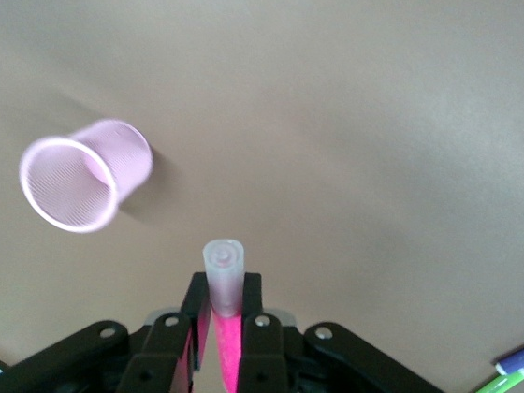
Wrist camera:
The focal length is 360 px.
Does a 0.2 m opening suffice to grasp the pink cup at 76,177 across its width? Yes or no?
yes
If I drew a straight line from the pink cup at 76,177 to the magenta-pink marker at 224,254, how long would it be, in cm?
about 31.4 cm
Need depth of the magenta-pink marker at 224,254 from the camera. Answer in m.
about 0.135 m
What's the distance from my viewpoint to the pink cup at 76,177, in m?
about 0.393 m
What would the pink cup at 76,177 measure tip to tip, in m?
about 0.127 m
